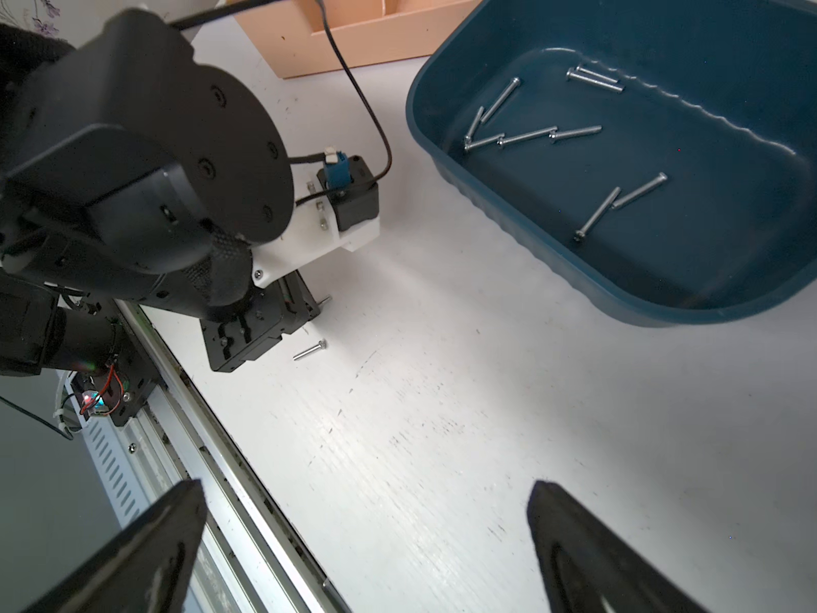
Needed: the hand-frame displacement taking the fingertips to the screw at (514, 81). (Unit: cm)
Roughly 13.1 centimeters right, 11.5 centimeters up and 28.0 centimeters forward.
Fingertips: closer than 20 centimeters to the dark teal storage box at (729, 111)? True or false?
False
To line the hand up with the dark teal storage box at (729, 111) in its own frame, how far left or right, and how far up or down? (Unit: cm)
The sideways and vertical offset from the gripper's axis to the dark teal storage box at (729, 111) is 24.0 centimeters right and 9.3 centimeters up.
